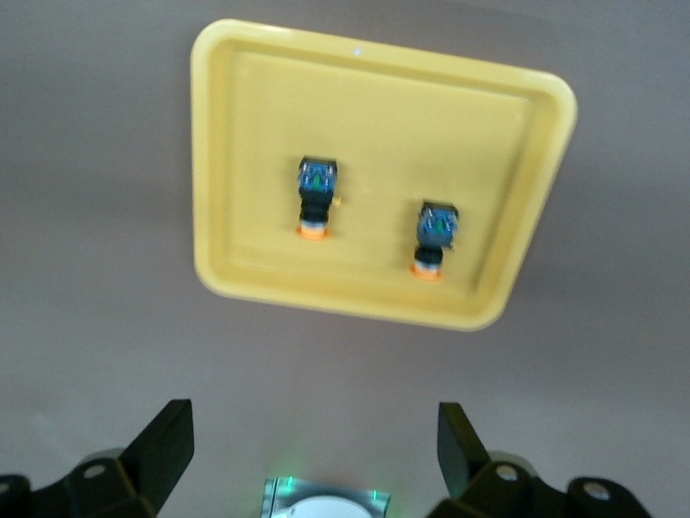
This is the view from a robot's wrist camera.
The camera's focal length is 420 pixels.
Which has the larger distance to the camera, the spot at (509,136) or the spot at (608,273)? The spot at (608,273)
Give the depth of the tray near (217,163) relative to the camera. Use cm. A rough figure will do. 40 cm
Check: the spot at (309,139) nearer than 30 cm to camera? No
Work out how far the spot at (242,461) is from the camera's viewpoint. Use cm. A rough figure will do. 62 cm
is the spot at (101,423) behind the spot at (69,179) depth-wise Yes
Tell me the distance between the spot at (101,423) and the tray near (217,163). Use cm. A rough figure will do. 44 cm
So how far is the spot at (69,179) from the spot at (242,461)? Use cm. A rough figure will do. 45 cm
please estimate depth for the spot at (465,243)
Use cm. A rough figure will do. 45 cm
